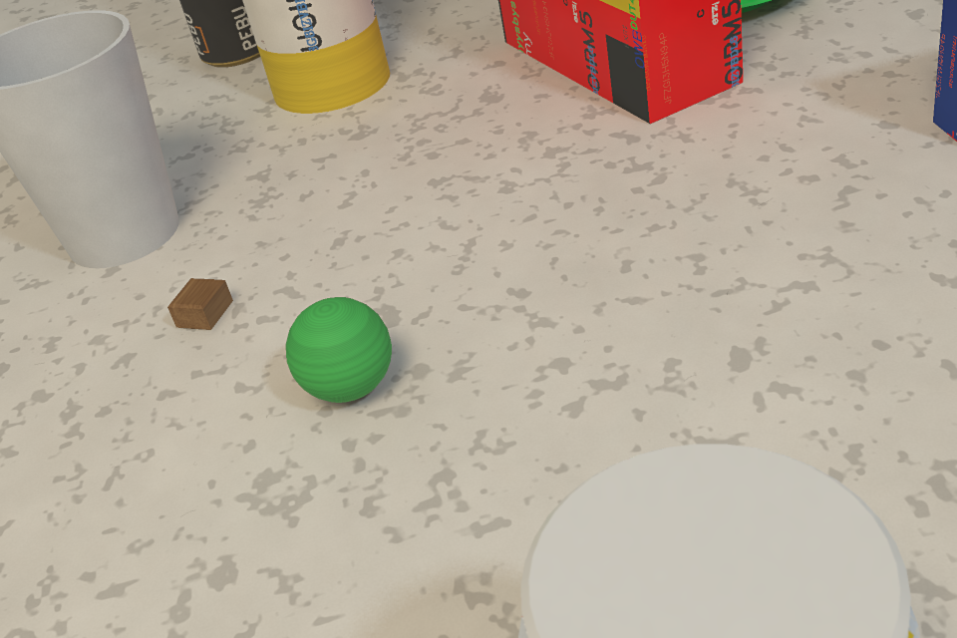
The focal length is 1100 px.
What's the front-to-back distance from the cup at [86, 137] to pixel [169, 14], relative to the camera? Use meters. Digits only.
0.340
What's the front-to-back distance from the ball at [338, 349] to the block at [200, 303], relative to the camera? Use meters. Digits only.
0.078
What's the front-to-back distance from pixel [364, 394] to pixel [329, 22], relative to the camera? Use meters. Digits only.
0.201
What's the front-to-back distance from pixel [956, 5] to pixel [13, 249], relative to the camera? Use meters. Digits only.
0.111
